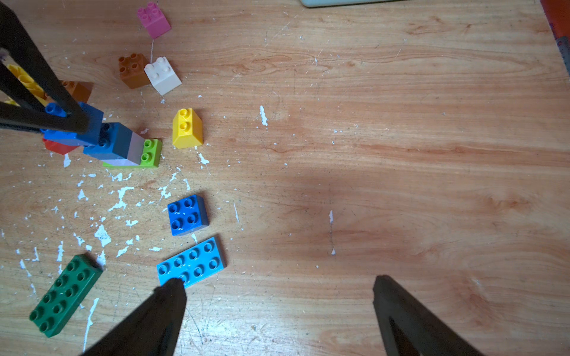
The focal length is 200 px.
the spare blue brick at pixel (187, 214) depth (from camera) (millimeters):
208
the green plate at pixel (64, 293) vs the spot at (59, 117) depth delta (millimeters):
39
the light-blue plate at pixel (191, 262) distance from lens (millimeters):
204
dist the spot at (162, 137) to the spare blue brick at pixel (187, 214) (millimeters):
109
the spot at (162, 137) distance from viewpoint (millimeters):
255
